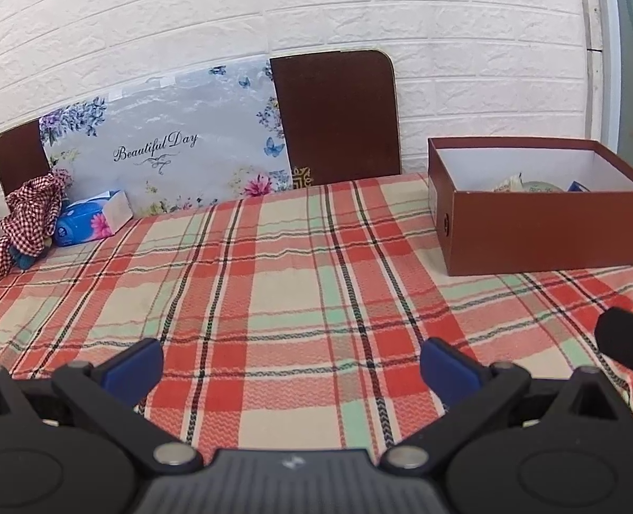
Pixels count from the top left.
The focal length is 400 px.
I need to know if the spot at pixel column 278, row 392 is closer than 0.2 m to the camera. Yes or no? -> No
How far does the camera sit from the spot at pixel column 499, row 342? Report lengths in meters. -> Depth: 0.323 m.
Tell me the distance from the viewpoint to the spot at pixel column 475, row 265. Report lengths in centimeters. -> 41.7 cm.
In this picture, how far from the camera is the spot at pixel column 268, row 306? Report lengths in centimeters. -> It's about 42.3 cm away.
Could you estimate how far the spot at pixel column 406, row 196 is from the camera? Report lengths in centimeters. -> 60.9 cm or so.
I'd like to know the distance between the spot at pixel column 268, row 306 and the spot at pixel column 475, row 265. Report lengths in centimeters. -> approx 23.4 cm
